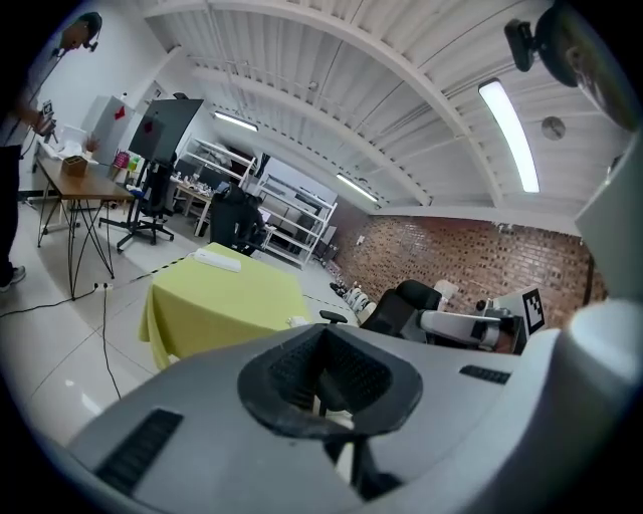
> Is the gap between the camera and the spot at (419, 215) smaller than 4.3 feet? Format: JSON
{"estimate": false}
> Is the gap between the camera and the spot at (369, 293) smaller than 8 feet? Format: JSON
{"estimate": false}
> Is the gap between the camera and the spot at (250, 148) smaller than 20 feet? Format: JSON
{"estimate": true}
> Is the gap between the camera and the spot at (246, 194) smaller than 4 feet? Format: JSON
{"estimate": false}
> Is the gap between the camera and the spot at (387, 126) smaller than 10 feet? Format: JSON
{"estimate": true}
> Is the gap between the camera and the spot at (421, 185) smaller than 4 feet? Format: JSON
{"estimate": false}
> The spot at (434, 158) — depth? (in feet) Format: JSON
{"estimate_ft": 5.8}
> The spot at (250, 148) to the spot at (421, 185), how far? (in feet) Format: JSON
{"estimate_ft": 15.9}
